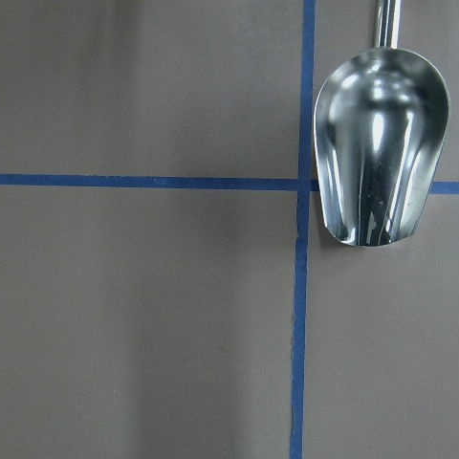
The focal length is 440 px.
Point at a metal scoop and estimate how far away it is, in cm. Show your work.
Pixel: (381, 143)
Edge pixels: (313, 123), (447, 123)
Span in pixels = 447 - 313 = 134 px
Actual span ~ 9.7 cm
Depth = focal length * actual span / span in pixels = 440 * 9.7 / 134 = 31.9 cm
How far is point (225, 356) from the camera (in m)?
0.366
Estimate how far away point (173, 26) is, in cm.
39.4
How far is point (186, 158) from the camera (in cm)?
38.3
